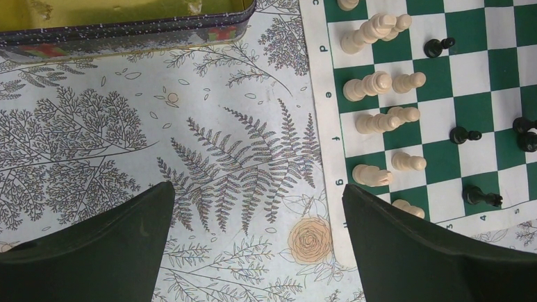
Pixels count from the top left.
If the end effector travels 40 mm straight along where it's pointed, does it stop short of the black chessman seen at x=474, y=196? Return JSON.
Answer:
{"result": true}
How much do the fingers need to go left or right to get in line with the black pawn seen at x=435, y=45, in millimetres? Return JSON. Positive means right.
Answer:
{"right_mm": 147}
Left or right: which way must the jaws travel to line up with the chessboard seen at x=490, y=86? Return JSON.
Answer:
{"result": "right"}
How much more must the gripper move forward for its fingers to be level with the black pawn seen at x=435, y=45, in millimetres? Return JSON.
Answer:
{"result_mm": 150}
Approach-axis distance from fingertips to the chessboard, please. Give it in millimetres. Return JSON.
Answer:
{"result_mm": 140}
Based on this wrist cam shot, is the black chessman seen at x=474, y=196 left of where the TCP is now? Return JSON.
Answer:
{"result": false}
